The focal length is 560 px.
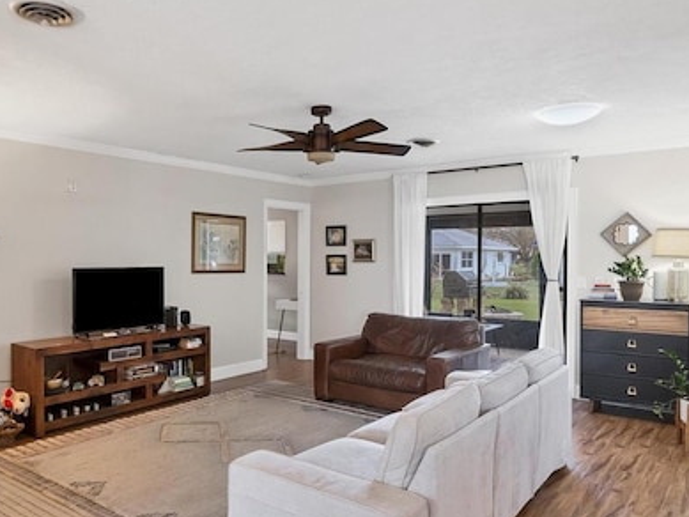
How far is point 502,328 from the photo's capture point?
22.1 ft

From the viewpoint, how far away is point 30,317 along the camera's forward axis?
4.74m

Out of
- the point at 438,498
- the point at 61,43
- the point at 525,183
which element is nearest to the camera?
the point at 438,498

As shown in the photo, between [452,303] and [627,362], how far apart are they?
6.86ft

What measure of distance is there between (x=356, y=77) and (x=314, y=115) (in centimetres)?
79

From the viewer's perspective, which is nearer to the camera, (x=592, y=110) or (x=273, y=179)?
(x=592, y=110)

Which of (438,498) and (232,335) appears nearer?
(438,498)

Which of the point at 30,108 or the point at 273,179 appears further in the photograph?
the point at 273,179

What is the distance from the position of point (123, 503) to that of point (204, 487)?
0.50 meters

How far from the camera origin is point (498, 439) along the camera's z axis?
285 centimetres

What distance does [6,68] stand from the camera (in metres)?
3.02

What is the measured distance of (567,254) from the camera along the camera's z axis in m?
6.20

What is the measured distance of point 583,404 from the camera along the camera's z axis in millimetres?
5868

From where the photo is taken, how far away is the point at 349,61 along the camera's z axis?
10.3 ft

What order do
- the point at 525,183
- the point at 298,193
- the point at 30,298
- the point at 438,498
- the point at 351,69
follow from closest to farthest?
the point at 438,498 < the point at 351,69 < the point at 30,298 < the point at 525,183 < the point at 298,193

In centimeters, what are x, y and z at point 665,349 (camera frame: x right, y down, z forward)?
(275, 79, 526)

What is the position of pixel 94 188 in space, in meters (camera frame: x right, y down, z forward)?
(-2.48, -0.69, 5.26)

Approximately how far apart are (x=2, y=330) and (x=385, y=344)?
3.65m

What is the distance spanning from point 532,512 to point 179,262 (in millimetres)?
4271

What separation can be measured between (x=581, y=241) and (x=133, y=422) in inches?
187

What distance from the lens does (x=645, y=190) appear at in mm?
5812

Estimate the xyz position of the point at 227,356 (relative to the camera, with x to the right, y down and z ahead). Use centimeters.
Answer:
(-145, 120, 673)

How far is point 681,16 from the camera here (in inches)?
109
